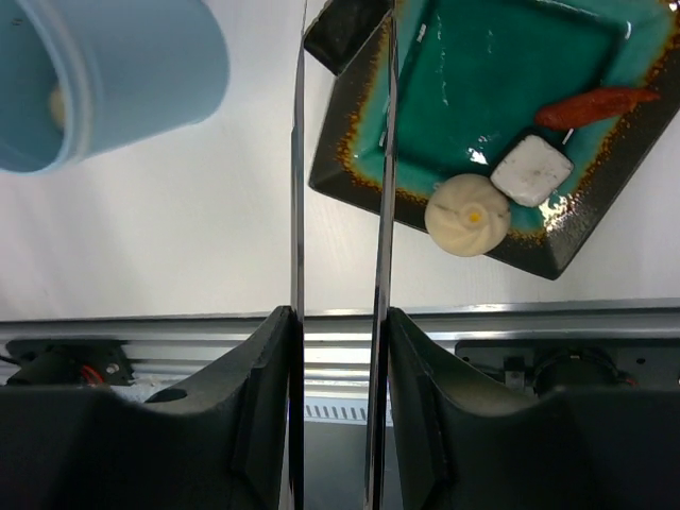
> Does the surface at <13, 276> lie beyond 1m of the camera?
No
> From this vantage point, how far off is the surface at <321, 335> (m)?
Its depth is about 0.430m.
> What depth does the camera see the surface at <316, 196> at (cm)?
The surface at <316, 196> sits about 35.9cm away.
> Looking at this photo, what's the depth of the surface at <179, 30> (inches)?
The camera is 10.7in from the surface at <179, 30>.
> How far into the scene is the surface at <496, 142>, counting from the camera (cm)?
The camera is 29.1cm from the surface at <496, 142>.
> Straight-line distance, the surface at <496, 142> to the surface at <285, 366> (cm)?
~24.1cm
